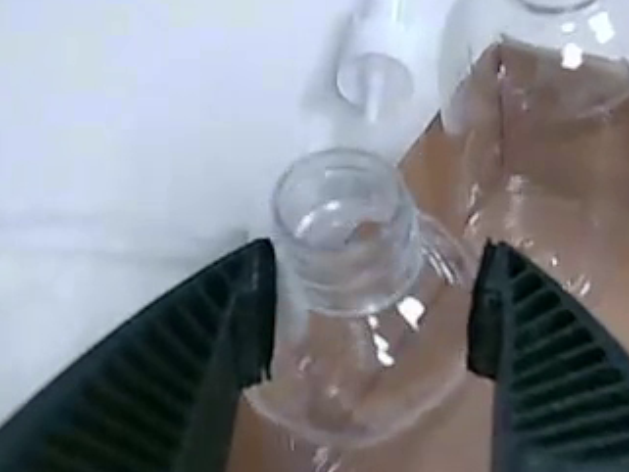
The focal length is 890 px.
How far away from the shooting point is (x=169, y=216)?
11.24 inches

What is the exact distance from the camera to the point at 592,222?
247mm

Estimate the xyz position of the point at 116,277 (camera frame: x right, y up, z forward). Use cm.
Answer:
(-6.1, -1.3, 27.5)

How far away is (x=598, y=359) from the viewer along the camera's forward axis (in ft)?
0.366

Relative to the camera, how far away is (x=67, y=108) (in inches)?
12.86

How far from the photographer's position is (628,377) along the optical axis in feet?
0.354

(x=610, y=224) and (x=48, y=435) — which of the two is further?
(x=610, y=224)

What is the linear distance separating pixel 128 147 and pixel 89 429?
217mm

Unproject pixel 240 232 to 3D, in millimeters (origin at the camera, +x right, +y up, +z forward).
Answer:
(-23, 1, 276)

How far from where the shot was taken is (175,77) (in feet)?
1.063

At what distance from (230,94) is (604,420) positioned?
232 mm

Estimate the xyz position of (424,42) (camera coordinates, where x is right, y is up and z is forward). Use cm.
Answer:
(3.9, 6.8, 30.9)

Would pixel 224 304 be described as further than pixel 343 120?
No

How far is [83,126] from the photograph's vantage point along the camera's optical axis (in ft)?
1.046

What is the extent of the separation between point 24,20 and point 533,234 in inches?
9.16

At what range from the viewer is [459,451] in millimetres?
219

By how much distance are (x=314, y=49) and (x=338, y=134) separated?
44 mm

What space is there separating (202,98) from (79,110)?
48 millimetres

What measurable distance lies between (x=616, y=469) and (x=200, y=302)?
0.191 ft

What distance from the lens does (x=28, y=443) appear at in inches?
3.85
